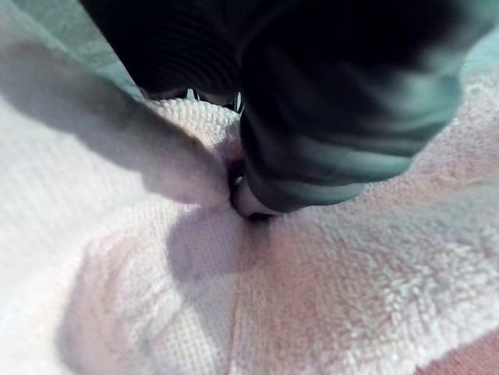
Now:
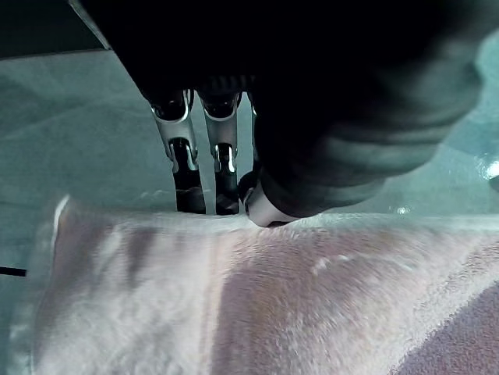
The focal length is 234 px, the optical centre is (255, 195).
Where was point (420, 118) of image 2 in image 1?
on the gripper
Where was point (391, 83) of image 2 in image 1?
on the gripper
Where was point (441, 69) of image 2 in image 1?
on the gripper
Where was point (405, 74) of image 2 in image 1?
on the gripper
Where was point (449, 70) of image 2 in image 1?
on the gripper
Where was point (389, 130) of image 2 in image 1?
on the gripper
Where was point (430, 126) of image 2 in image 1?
on the gripper
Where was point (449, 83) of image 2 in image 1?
on the gripper
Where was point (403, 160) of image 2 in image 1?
on the gripper
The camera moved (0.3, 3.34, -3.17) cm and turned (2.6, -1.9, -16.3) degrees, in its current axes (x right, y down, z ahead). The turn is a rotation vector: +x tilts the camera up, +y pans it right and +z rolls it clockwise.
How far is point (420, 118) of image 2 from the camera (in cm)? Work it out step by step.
Match in image 1: it moves with the camera, so can't triangulate
Depth ~ 5.0 cm
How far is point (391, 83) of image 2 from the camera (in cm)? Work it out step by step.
Match in image 1: it moves with the camera, so can't triangulate
Depth ~ 4.7 cm
